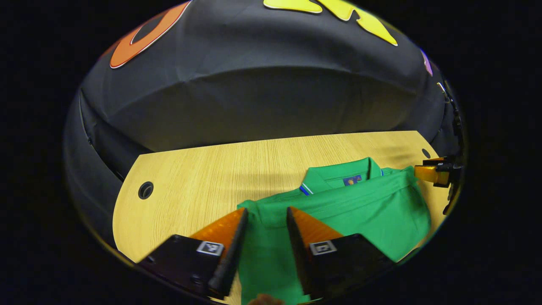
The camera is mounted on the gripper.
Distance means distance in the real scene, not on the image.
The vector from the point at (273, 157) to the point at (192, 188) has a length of 169mm.
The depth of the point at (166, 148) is 295mm.
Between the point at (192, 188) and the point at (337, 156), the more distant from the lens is the point at (337, 156).
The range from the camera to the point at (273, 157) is 264mm.
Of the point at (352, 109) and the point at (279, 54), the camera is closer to the point at (279, 54).
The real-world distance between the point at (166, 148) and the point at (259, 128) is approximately 269mm.
